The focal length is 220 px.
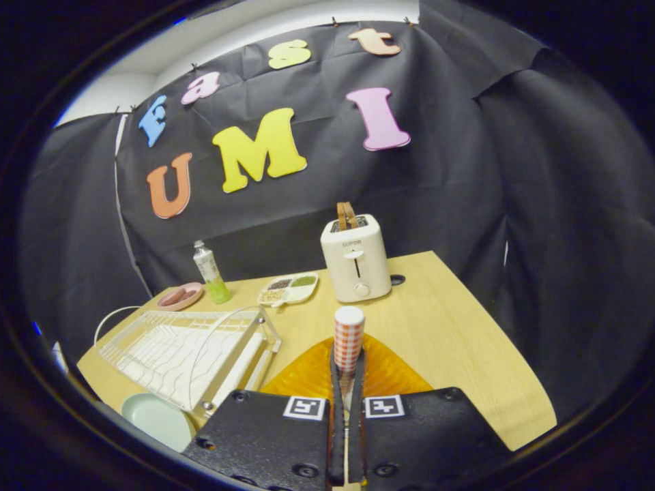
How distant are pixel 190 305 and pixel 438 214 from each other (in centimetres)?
94.5

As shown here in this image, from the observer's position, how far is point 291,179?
2.425ft

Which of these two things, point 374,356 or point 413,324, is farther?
point 413,324

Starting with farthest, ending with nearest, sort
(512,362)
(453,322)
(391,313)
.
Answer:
(391,313), (453,322), (512,362)

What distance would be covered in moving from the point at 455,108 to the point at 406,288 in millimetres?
806

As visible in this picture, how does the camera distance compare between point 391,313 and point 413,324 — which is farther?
point 391,313

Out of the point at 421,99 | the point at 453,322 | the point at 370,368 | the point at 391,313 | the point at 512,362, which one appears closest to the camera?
the point at 370,368

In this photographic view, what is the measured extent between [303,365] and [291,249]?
2.342 feet

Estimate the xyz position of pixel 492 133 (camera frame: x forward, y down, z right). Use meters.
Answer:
(0.542, -0.504, 0.607)

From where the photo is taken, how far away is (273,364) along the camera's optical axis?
291mm

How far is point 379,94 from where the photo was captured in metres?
0.61

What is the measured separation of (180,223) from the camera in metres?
0.82

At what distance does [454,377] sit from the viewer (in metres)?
0.19

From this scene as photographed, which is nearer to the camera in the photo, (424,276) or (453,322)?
(453,322)

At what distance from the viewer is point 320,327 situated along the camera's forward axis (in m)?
0.39

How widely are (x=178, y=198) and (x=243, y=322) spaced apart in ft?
2.43

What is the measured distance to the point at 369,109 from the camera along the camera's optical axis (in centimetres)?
63.8

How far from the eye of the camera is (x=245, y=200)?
2.532ft

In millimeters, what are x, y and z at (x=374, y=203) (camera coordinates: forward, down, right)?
(733, -166, 158)

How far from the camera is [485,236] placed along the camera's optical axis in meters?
0.70

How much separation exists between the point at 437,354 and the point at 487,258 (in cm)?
70.6

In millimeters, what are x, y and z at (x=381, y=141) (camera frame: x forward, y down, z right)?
(671, -419, 180)

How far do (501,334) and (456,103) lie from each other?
91.2 centimetres
